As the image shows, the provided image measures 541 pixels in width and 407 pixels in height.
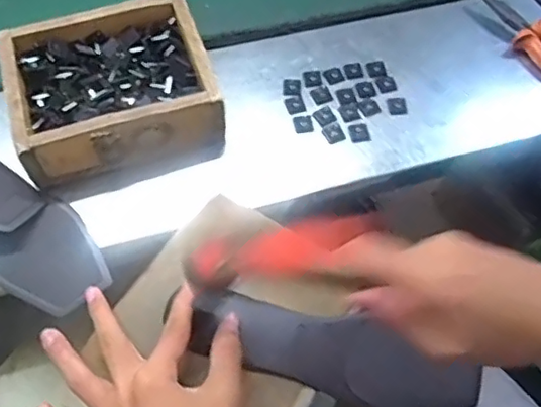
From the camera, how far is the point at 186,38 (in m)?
0.56

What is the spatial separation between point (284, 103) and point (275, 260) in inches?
7.06

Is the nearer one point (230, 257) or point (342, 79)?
point (230, 257)

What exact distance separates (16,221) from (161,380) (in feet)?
0.69

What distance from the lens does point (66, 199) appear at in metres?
0.54

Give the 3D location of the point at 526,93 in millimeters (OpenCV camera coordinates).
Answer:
(278, -120, 630)

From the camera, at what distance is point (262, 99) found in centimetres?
61.5

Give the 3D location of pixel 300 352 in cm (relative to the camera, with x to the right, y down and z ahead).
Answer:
(2.3, 11.0, 45.5)

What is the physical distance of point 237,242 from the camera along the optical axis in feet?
1.66

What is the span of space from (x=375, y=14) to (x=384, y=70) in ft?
0.33

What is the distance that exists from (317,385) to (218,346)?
8.1 centimetres

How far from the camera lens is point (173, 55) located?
0.58 metres

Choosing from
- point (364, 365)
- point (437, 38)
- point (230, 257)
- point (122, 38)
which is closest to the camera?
point (364, 365)

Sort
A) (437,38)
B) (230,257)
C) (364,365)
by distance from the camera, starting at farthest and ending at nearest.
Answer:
(437,38) → (230,257) → (364,365)

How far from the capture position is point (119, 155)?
21.14 inches

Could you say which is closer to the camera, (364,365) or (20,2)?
(364,365)

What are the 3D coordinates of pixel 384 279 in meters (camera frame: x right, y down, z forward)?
(0.063, 0.041, 0.329)

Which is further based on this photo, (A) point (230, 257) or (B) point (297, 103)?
(B) point (297, 103)

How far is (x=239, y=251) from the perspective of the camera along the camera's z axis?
50.5 centimetres

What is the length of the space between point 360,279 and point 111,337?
200 mm

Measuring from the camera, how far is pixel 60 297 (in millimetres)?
509

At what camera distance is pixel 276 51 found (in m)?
0.63

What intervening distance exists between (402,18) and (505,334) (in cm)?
45.1
